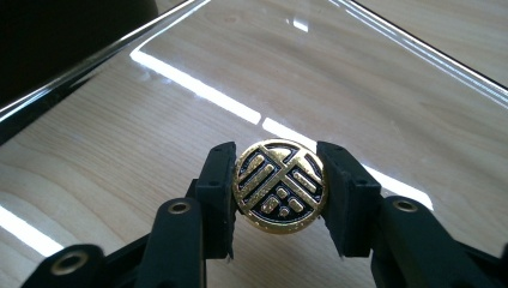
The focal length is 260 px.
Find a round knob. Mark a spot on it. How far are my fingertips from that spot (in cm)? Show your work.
Where the fingertips would meet: pixel (274, 159), depth: about 11.2 cm
Round knob: pixel (279, 185), depth: about 8.7 cm
Forward = object depth - fingertip depth = 8.7 - 11.2 = -2.5 cm
Right of the fingertips: about 0.0 cm
Down from the fingertips: about 0.7 cm
Straight-line distance = sqrt(forward^2 + right^2 + down^2) = sqrt((-2.5)^2 + 0.0^2 + 0.7^2) = 2.6 cm
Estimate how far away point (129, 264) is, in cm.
6.2
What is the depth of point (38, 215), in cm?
13.4
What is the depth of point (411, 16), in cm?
22.4
